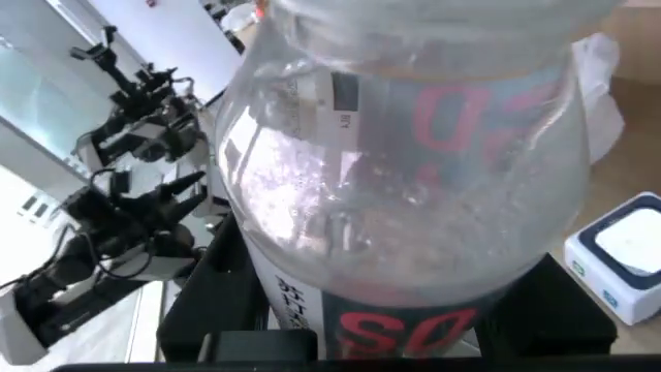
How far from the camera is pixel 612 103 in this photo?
502mm

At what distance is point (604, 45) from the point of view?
0.487 metres

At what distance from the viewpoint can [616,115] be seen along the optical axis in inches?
19.83

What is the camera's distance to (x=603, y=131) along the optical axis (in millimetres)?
492

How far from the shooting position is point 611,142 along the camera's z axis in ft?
1.633

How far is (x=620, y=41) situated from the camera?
0.488m
